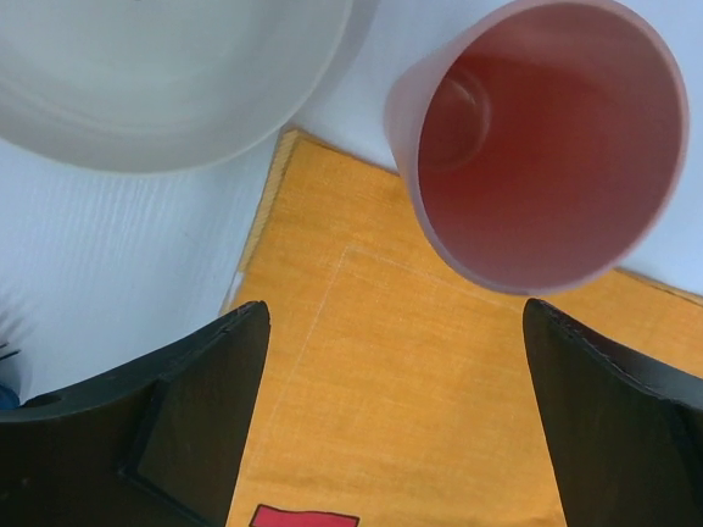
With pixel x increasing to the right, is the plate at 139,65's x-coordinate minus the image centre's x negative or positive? Negative.
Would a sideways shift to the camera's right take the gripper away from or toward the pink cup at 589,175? Toward.
